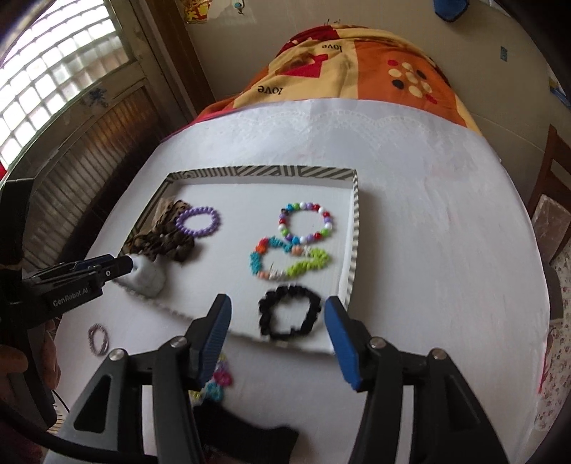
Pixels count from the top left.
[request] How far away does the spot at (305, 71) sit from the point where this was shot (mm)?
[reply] 358 mm
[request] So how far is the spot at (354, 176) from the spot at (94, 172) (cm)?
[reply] 63.1 cm
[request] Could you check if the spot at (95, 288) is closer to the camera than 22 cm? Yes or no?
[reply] yes
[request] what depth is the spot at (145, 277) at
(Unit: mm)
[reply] 241 mm
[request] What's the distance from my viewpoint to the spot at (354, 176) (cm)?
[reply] 27.0 cm
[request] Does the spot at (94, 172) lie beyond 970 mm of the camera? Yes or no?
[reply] no
